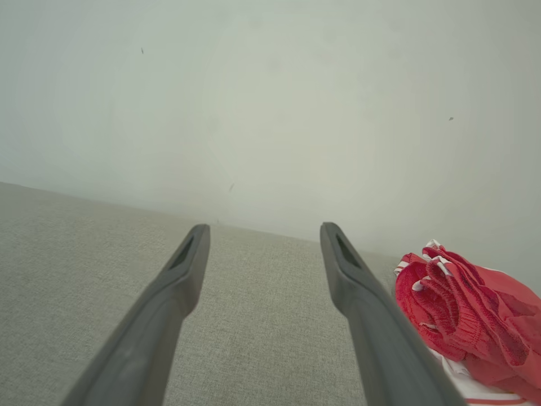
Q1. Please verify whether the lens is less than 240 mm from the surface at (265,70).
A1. no

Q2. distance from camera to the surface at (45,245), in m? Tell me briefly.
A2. The camera is separated from the surface at (45,245) by 0.332 m.

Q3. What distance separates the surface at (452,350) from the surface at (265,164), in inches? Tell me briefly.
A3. The surface at (265,164) lies at a distance from the surface at (452,350) of about 16.9 in.

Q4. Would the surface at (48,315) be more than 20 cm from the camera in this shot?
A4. yes

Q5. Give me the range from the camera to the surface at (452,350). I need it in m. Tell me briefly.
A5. The surface at (452,350) appears at a camera distance of 0.227 m.

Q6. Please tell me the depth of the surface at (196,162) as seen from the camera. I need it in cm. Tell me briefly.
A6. The range from the camera to the surface at (196,162) is 58.7 cm.

